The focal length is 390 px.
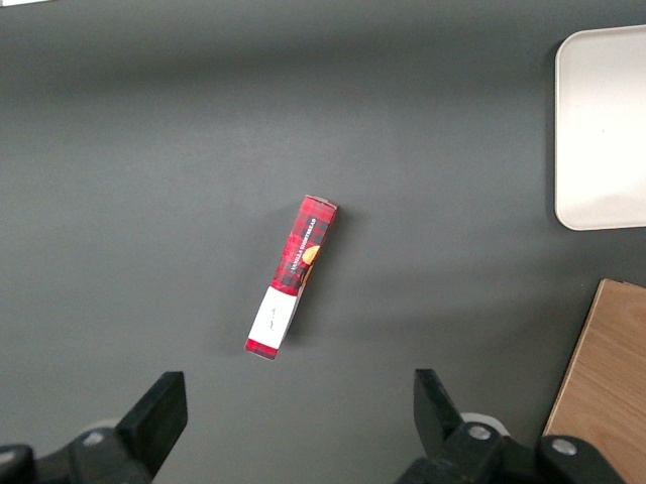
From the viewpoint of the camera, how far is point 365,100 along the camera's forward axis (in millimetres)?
533

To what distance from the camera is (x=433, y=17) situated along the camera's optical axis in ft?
1.696

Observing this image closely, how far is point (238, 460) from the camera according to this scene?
0.613 m

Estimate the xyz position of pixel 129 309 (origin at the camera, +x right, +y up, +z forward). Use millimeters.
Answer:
(-293, -93, 581)

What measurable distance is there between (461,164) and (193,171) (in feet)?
1.235

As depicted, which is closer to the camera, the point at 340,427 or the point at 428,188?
the point at 428,188

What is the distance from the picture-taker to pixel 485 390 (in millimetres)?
588

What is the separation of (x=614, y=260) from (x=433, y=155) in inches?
11.89

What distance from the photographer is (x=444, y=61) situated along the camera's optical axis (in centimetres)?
52.3

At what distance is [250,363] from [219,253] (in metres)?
0.172

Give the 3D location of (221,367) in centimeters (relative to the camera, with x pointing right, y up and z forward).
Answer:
(-15.8, -18.3, 59.0)

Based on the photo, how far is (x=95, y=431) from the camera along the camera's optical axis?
0.102 metres

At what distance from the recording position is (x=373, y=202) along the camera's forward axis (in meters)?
0.551

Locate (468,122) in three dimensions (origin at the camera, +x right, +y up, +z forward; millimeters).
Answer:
(196, 171, 534)

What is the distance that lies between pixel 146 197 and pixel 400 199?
0.361 m

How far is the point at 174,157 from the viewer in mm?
551

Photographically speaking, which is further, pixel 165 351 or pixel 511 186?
pixel 165 351

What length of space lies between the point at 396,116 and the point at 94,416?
2.136ft

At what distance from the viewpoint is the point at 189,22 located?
0.528 meters

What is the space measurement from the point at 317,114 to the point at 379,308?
28.8 cm

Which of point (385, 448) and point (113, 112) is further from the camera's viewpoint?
point (385, 448)
